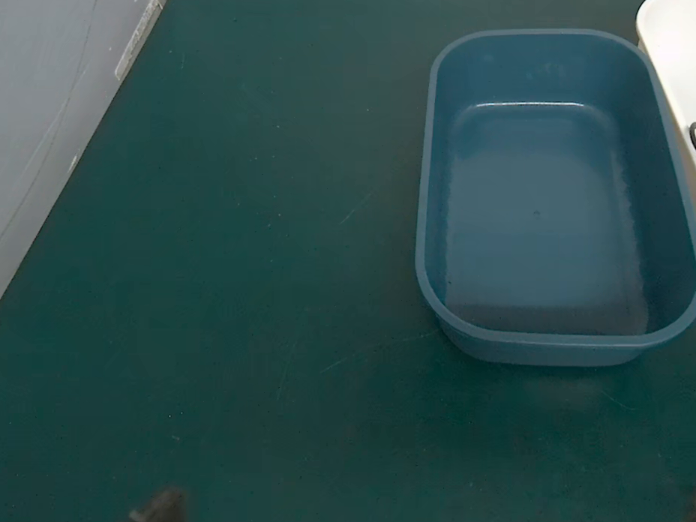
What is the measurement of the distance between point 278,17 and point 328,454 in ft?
1.391

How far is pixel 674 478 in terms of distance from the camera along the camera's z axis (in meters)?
0.264

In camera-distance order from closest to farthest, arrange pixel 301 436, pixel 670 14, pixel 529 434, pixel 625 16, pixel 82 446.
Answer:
1. pixel 529 434
2. pixel 301 436
3. pixel 82 446
4. pixel 670 14
5. pixel 625 16

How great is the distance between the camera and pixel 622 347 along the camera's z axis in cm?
24.4

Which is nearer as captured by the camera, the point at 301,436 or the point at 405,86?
the point at 301,436

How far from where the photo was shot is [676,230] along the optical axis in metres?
0.278

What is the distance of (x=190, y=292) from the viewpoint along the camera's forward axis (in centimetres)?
39.1

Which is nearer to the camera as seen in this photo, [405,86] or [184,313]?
[184,313]

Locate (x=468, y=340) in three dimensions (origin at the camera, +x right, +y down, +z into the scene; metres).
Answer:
(0.068, 0.041, 0.276)

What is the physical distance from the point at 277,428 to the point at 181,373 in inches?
3.06

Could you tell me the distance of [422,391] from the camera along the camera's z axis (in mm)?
318

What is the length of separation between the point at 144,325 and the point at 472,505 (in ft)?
0.819

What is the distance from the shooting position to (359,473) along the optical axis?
1.000 feet

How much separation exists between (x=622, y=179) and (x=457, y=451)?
0.737 ft

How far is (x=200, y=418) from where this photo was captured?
0.343 metres

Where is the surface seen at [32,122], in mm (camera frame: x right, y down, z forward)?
(-265, -113, 480)

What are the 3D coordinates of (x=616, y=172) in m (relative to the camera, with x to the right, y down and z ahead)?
(0.209, -0.065, 0.360)

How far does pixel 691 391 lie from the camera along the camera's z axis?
0.282 m

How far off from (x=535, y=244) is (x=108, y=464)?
0.304 metres

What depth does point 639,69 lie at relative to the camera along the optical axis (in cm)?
33.4

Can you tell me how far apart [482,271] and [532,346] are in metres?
0.094

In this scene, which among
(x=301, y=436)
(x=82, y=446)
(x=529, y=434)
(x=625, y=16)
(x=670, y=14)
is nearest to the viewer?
(x=529, y=434)

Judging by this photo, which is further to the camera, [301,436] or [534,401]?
[301,436]
